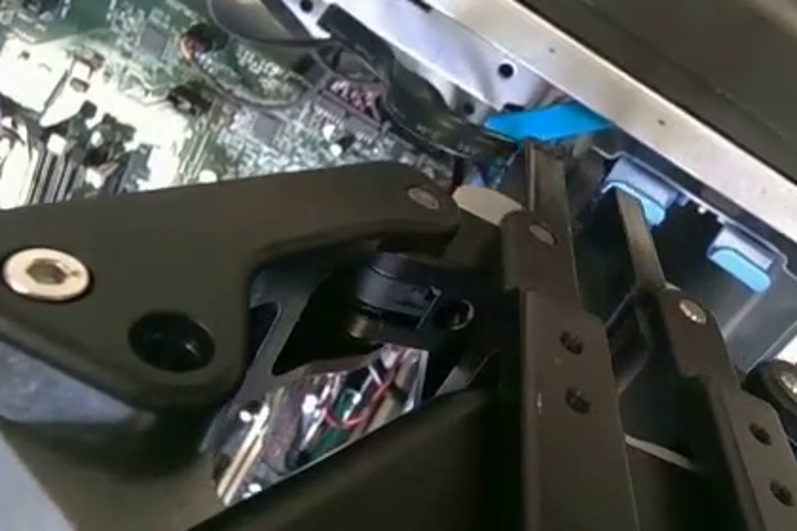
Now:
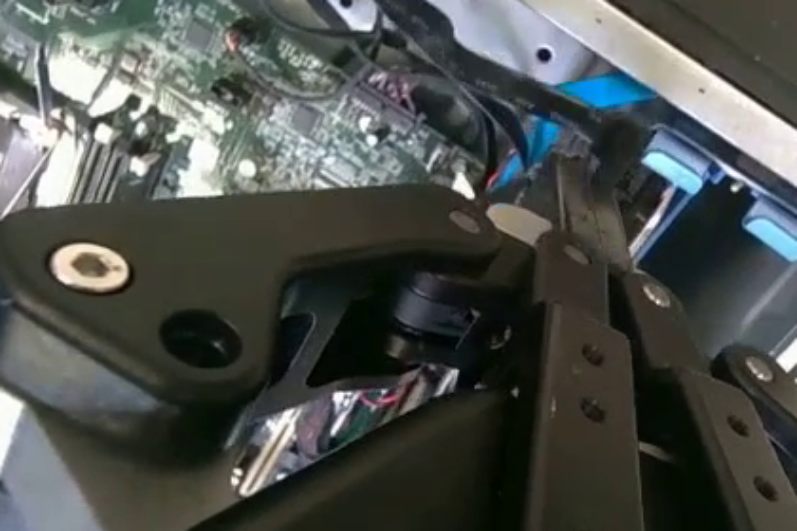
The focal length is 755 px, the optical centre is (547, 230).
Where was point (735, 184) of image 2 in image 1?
[701, 208]
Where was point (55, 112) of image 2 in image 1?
[6, 121]
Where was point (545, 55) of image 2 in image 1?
[507, 71]
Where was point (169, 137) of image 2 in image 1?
[127, 146]
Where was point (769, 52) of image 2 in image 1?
[730, 82]
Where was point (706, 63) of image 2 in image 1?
[666, 95]
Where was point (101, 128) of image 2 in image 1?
[54, 138]
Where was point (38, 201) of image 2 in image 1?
out of view
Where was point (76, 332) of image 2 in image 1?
on the gripper
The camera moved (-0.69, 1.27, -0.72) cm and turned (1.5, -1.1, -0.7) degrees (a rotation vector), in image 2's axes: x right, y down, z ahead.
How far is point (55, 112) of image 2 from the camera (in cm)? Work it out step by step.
Same point in image 1: (6, 121)
Lens distortion: too large to triangulate
Depth by eye ≈ 36.4 cm
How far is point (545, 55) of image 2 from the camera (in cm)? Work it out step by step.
Same point in image 1: (507, 71)
Lens distortion: small
With the camera's turn undone = (507, 71) rotated by (-1.5, 1.1, 0.7) degrees = (524, 91)
Shift in y = 91 - 55 = 36 px
Pixels from centre = 91 - 230 = -139 px
Depth = (focal length × move down - pixels from centre × move ahead) / shift = (755 × 1.27 - (-139) × (-0.72)) / 36 = (958.85 - 100.08) / 36 = 858.77 / 36 = 23.9 cm
